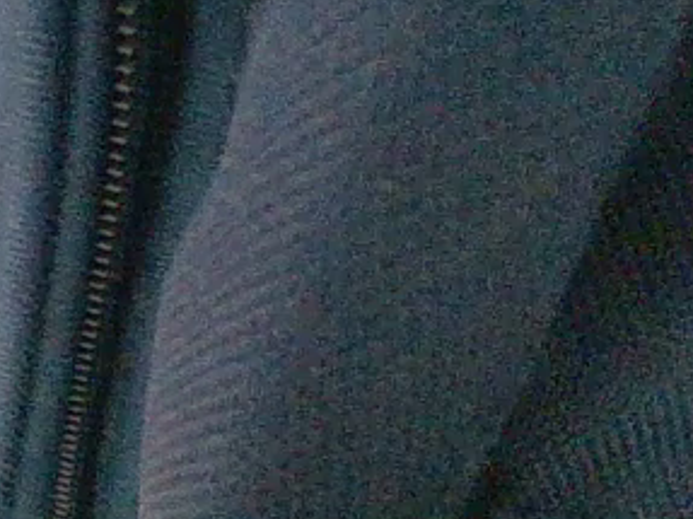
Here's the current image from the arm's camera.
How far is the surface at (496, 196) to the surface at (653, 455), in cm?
It comes to 3 centimeters.
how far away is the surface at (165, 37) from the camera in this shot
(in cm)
It's about 9 centimeters away.
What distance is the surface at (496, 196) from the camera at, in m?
Maybe 0.06 meters.
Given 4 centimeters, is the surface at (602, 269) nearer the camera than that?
No
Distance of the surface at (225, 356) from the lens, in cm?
Looks like 6 centimeters.
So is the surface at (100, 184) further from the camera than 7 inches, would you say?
No
